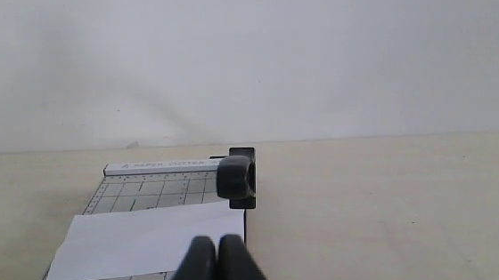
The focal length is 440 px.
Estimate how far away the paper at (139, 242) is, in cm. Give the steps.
Real span: about 18.2 cm
Edge pixels: (57, 251), (243, 232)
Apparent span = sqrt((243 - 57)^2 + (251 - 232)^2) = 187 px
Depth = focal length * real span / apparent span = 440 * 18.2 / 187 = 42.8 cm
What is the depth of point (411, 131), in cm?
66.4
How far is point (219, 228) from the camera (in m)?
0.434
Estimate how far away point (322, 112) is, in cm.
66.3
